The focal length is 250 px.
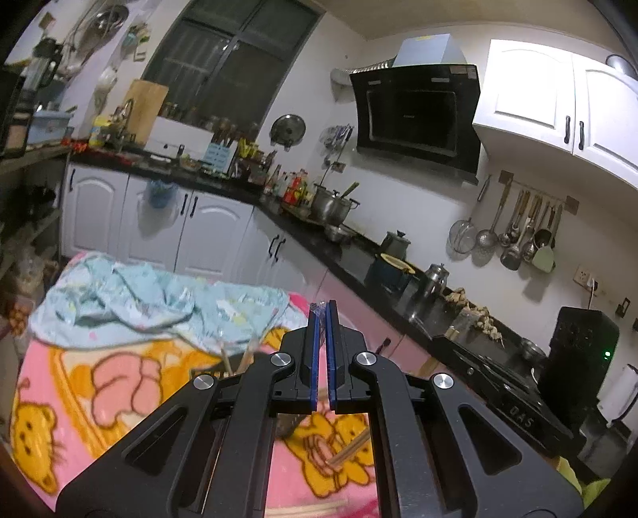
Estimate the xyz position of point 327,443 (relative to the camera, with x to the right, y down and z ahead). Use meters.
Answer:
(0.016, 0.351, 0.354)

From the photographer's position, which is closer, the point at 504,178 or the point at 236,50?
the point at 504,178

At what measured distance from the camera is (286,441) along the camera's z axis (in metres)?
0.331

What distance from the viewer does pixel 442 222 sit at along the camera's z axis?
1132 millimetres

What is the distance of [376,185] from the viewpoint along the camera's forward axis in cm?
151.5

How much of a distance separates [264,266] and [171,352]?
910 millimetres

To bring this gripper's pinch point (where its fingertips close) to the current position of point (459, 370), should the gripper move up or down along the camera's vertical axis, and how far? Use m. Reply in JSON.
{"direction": "down", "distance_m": 0.050}

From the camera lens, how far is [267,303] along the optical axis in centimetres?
71.4

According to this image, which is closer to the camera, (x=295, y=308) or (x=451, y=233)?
(x=295, y=308)

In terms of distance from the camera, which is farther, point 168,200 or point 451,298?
point 168,200

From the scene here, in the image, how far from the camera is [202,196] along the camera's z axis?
1.297 meters

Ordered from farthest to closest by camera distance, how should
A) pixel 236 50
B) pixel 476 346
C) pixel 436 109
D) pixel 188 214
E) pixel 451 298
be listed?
pixel 236 50 → pixel 188 214 → pixel 436 109 → pixel 451 298 → pixel 476 346

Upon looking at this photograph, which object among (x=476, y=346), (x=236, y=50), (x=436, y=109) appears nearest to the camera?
(x=476, y=346)

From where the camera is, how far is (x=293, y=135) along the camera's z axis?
6.288 feet

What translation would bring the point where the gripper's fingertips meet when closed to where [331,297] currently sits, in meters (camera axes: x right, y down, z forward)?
(0.046, 0.122, 0.743)

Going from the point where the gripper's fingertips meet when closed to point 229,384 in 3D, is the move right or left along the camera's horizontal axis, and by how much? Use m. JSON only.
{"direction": "left", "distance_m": 0.030}

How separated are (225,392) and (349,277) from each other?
0.745m

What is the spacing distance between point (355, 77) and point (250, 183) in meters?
1.113

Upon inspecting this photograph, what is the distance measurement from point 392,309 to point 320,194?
0.887 m

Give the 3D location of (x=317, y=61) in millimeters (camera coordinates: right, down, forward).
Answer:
(-12, -1738, 1730)

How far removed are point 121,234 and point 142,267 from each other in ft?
3.033

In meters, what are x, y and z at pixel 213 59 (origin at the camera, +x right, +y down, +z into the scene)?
(-0.874, -1.612, 1.419)

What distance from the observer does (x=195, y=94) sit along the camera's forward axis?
4.873 feet

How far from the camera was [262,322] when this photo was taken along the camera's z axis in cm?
61.3

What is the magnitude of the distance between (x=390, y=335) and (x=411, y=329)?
85 mm

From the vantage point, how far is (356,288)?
77.1cm

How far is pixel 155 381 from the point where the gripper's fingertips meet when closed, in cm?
39.2
